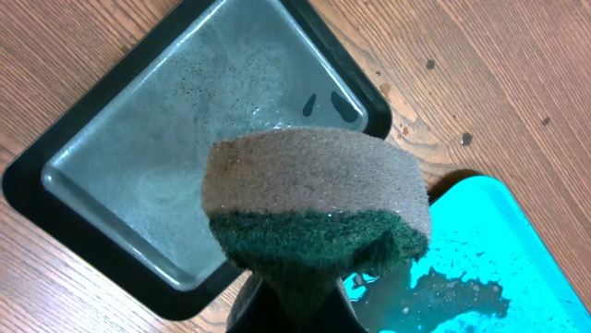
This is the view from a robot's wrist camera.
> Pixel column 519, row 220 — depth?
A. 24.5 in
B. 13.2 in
B. 13.2 in
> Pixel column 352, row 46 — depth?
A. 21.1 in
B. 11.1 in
B. 11.1 in
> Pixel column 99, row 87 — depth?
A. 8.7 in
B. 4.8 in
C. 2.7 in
A. 8.7 in
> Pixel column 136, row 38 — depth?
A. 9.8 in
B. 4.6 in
A. 9.8 in
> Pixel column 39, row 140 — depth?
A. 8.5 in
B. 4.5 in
A. 8.5 in
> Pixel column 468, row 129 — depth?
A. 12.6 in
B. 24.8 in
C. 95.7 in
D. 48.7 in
A. 12.6 in
